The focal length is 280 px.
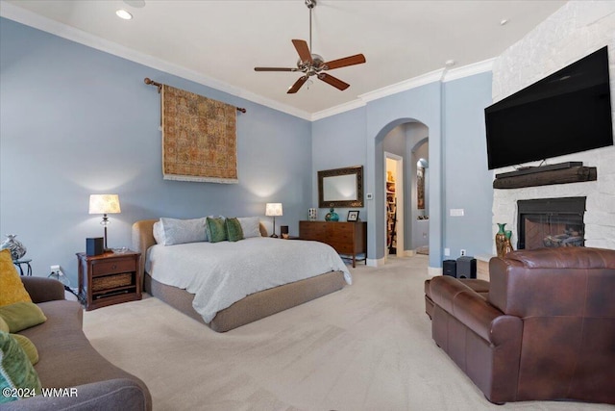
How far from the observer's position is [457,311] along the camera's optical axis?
1.80m

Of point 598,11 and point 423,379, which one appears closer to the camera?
point 423,379

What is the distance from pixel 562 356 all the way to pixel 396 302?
1906 mm

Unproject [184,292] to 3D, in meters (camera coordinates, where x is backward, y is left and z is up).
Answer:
(-2.94, 1.28, -0.90)

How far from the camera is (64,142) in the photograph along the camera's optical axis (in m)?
3.38

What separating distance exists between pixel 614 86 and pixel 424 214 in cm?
603

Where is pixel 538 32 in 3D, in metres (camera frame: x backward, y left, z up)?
(-3.38, -2.77, 2.07)

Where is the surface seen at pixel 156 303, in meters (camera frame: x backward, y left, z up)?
(-3.35, 1.80, -1.16)

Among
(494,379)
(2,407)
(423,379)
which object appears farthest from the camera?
(423,379)

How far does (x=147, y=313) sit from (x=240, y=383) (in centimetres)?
177

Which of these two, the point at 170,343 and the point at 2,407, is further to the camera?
the point at 170,343

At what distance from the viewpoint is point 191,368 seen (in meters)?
2.00

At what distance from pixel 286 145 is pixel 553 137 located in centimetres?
436

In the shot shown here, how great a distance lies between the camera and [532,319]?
4.76 ft

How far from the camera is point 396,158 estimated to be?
6.44 m

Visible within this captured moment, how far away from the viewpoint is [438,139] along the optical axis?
464cm

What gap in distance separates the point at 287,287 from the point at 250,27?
307 centimetres

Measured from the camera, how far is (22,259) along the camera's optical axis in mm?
3115

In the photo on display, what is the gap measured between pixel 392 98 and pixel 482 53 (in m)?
1.49

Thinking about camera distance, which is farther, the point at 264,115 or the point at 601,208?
the point at 264,115

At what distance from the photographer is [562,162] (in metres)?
3.09

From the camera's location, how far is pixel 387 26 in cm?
338

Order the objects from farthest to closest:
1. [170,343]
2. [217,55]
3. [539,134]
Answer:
[217,55]
[539,134]
[170,343]
